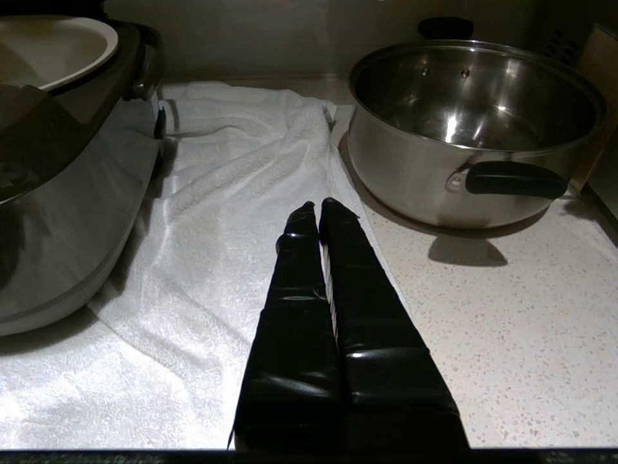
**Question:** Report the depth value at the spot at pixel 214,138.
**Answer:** 52.5 cm.

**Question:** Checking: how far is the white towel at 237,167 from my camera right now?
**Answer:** 48.9 cm.

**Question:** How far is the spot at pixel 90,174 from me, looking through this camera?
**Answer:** 28.3 cm.

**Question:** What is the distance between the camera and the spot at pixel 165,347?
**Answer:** 32.7 cm.

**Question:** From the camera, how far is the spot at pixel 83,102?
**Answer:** 29.6 cm.

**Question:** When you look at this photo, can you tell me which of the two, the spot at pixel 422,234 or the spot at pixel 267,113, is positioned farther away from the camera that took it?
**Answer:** The spot at pixel 267,113.

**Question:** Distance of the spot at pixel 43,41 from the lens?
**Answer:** 43.4 cm.

